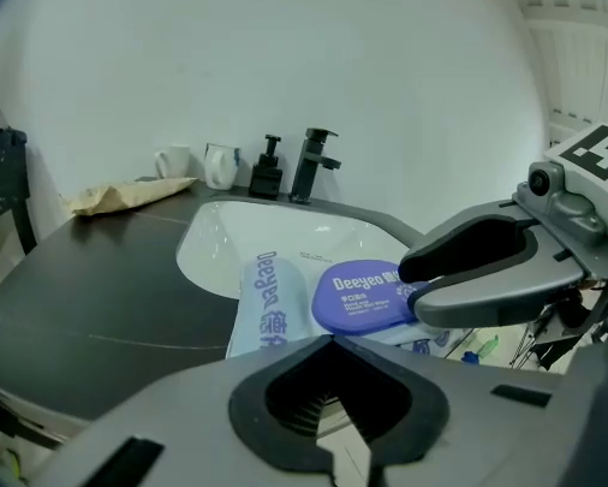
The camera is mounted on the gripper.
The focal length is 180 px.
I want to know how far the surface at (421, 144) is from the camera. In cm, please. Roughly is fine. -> 54 cm.
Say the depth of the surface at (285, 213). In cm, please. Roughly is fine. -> 42 cm.
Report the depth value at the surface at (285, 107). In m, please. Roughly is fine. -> 0.38 m.
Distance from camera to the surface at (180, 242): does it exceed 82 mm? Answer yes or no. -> Yes.
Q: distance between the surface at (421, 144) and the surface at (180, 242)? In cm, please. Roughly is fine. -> 75 cm.
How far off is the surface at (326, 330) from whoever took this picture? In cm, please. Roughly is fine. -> 11 cm.
